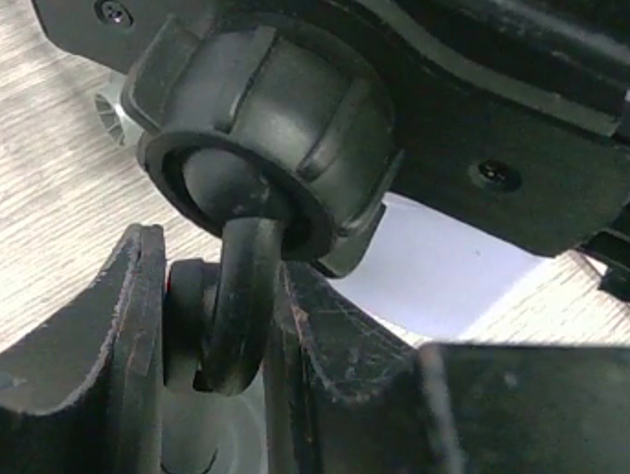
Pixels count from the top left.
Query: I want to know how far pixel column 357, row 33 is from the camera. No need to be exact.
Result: 3 in
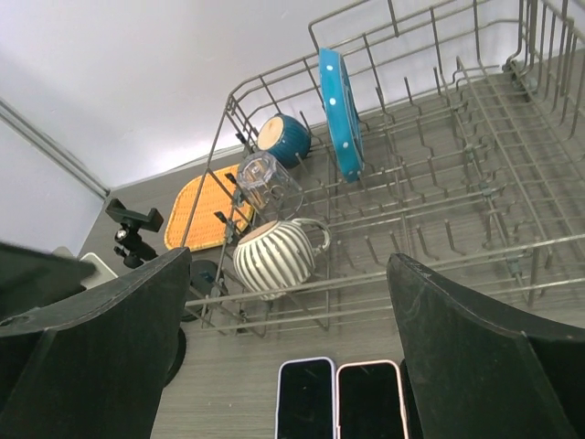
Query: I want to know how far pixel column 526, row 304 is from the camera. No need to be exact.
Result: 16 in
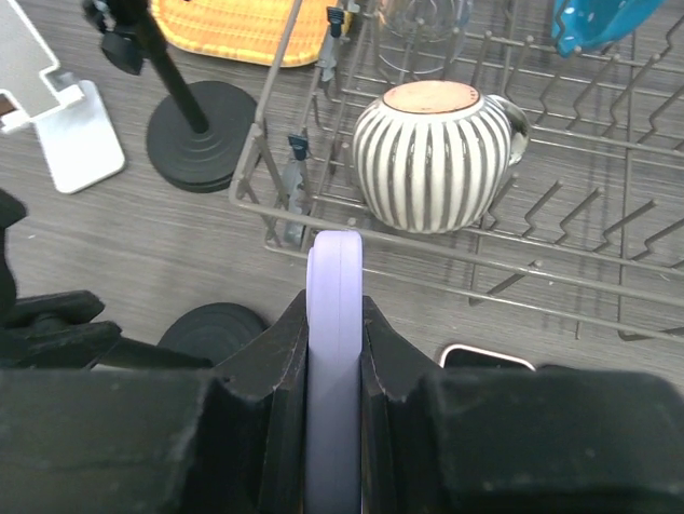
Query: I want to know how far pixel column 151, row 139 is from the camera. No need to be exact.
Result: 15 in
